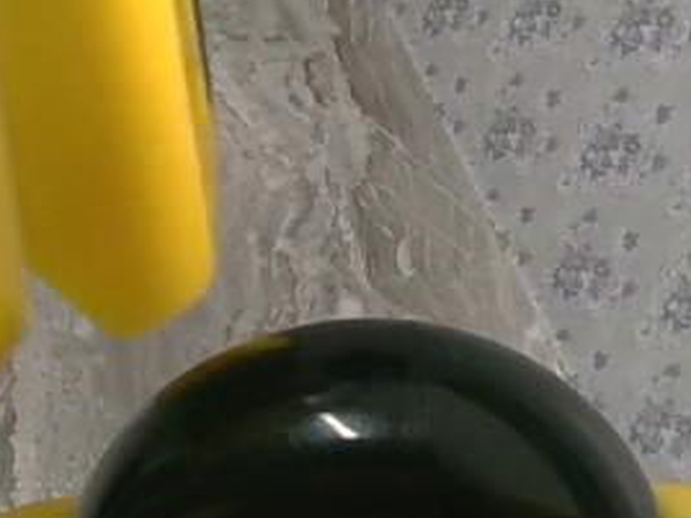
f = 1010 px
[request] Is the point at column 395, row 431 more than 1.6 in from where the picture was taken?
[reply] Yes.
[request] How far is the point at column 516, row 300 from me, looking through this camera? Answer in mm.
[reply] 708 mm.
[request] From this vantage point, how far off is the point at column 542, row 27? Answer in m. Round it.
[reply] 0.72 m.
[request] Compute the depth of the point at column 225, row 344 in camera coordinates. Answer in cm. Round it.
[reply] 53 cm.
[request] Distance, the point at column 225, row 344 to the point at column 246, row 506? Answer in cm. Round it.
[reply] 47 cm.
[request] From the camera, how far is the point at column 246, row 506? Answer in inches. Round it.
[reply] 3 in.
